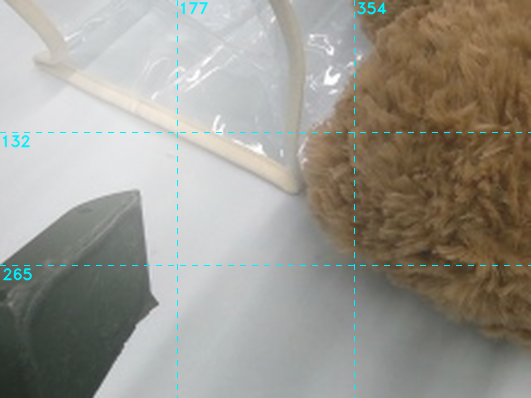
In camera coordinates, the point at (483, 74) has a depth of 0.133m.
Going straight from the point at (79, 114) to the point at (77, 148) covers 0.026m.
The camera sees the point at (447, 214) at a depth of 0.137m.
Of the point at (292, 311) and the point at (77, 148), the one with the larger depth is the point at (77, 148).
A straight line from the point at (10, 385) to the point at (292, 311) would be 0.168m long.
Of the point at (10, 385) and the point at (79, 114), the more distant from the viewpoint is the point at (79, 114).
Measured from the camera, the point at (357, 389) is 0.204m away.
